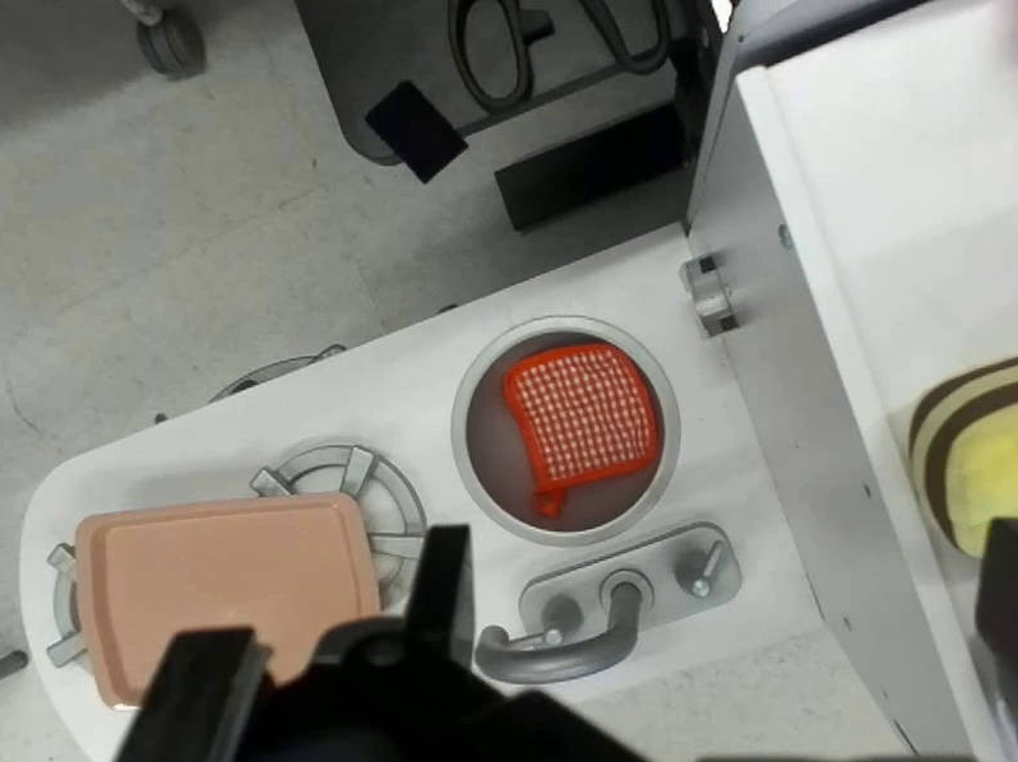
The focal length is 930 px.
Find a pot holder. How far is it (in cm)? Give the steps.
Location: (578, 390)
Endpoints: (564, 347), (599, 479)
Apparent size = sqrt((599 - 564)^2 + (479 - 347)^2) = 137 px
Physical size ≈ 10.3 cm
Distance from the camera = focal length * physical size / apparent size = 930 * 10.3 / 137 = 69.9 cm
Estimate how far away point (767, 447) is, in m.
0.600
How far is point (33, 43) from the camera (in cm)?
110.9
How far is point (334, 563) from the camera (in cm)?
66.3
